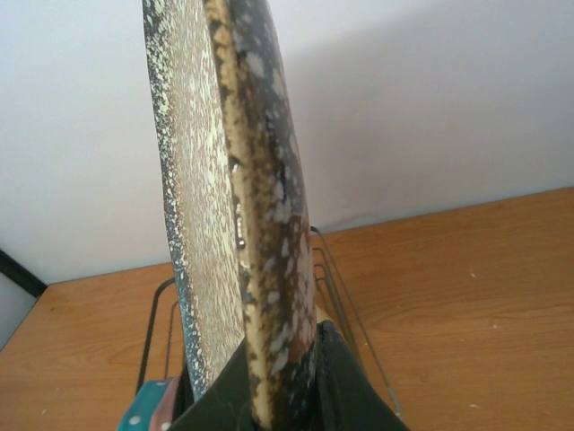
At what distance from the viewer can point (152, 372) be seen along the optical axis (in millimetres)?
538

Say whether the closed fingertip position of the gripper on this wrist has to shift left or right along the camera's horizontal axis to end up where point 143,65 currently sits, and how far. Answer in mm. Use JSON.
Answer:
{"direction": "left", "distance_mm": 193}

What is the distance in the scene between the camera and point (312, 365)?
6.5 cm

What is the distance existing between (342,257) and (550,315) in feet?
0.915

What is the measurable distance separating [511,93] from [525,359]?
0.320 metres

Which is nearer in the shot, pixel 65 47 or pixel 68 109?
pixel 65 47

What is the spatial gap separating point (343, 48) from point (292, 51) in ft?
0.203

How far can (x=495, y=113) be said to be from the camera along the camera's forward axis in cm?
46.3

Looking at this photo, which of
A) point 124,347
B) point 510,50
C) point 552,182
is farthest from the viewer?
point 124,347

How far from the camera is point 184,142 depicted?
160mm

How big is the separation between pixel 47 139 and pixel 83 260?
31.5cm

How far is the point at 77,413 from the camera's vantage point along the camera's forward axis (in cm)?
53.1

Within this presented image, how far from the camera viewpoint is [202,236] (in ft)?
0.528

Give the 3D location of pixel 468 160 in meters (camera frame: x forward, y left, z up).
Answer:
(0.513, -0.268, 0.079)

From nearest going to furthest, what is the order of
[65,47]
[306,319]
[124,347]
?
[306,319], [65,47], [124,347]

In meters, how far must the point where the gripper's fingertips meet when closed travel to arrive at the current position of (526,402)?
0.379

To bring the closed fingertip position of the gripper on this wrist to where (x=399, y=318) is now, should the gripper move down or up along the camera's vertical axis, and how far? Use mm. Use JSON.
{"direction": "down", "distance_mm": 105}

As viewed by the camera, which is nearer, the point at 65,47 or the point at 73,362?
the point at 65,47

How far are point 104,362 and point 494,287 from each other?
612mm

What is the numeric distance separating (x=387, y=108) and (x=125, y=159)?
0.419m

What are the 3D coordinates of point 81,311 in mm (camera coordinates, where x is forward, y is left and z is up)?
(715, 423, -200)

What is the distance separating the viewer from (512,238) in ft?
1.597

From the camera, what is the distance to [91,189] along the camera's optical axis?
62.7 centimetres

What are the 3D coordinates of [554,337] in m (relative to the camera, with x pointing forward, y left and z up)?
(0.380, -0.293, -0.135)

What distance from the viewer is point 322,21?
0.410 meters

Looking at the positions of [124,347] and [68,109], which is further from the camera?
[124,347]

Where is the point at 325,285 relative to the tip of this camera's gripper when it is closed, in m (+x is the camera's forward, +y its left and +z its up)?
(0.445, -0.058, -0.078)
